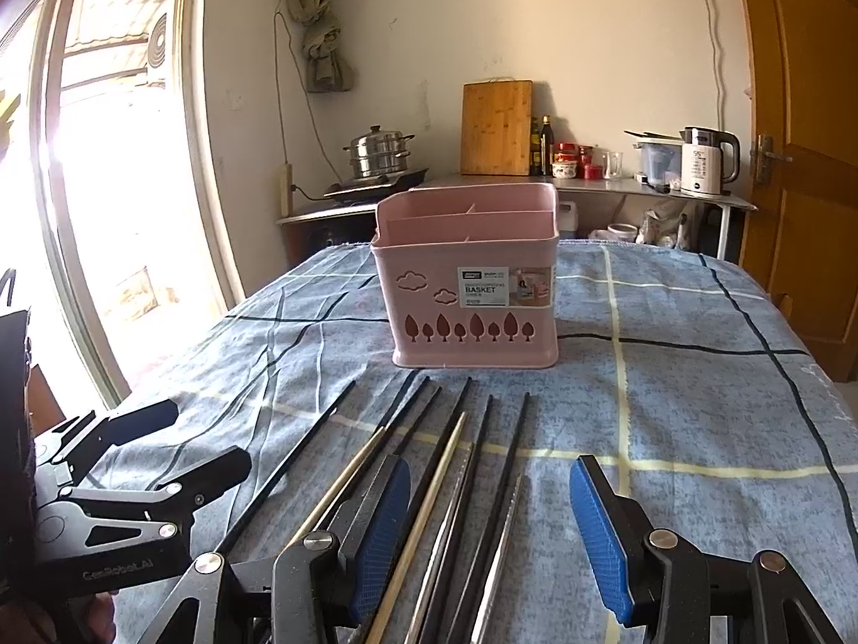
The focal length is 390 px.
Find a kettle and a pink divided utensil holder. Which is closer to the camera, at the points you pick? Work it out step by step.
Kettle: pixel (703, 143), depth ≈ 93.0 cm
Pink divided utensil holder: pixel (466, 259), depth ≈ 28.0 cm
Comparison: 28.0 < 93.0
Closer: pink divided utensil holder
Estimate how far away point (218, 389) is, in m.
0.323
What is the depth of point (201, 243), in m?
1.168
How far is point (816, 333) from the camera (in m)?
1.212
